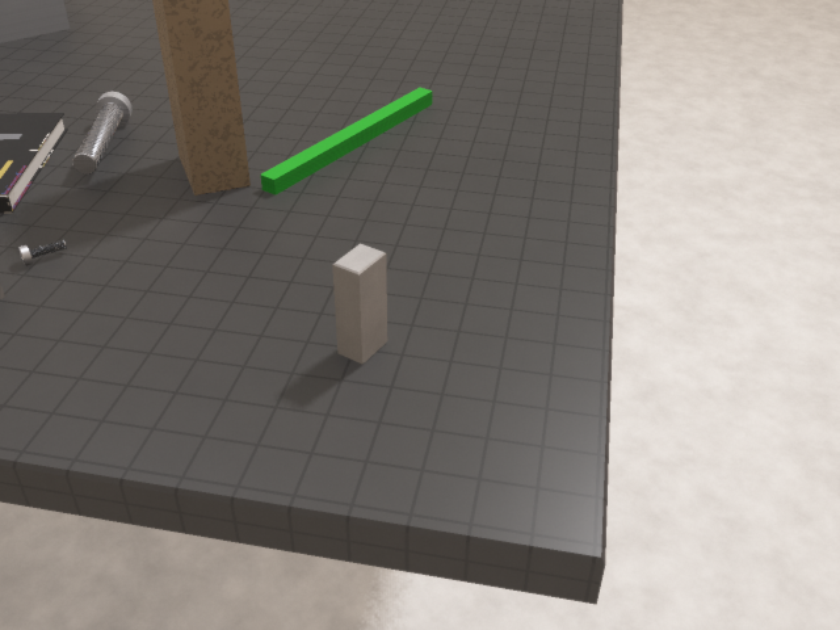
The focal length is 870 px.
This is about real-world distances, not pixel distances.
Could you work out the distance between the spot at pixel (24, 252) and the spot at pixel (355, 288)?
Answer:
21.6 cm
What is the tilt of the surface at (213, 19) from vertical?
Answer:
0°
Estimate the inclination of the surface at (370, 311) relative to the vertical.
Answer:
0°
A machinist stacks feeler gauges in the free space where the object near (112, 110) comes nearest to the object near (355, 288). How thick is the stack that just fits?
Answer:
24.9 cm
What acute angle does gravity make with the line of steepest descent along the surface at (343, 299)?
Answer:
0°
